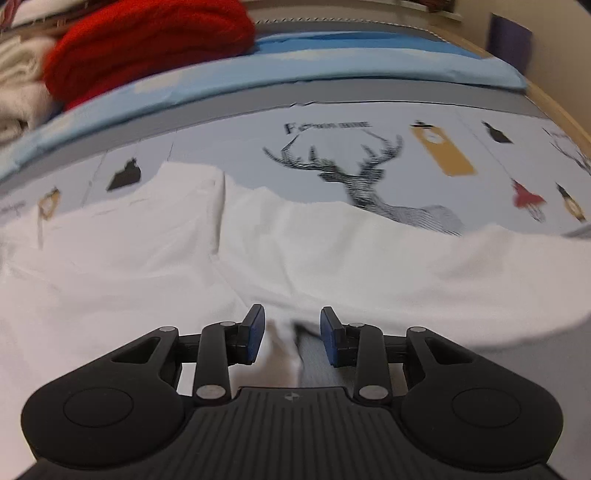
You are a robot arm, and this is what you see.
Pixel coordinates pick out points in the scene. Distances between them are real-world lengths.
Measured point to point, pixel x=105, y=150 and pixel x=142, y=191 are 17.8 centimetres apart.
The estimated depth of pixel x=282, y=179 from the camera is 30.1 centimetres.
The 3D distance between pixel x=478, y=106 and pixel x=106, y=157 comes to 71.4 centimetres.
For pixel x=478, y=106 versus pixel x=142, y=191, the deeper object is pixel x=478, y=106.
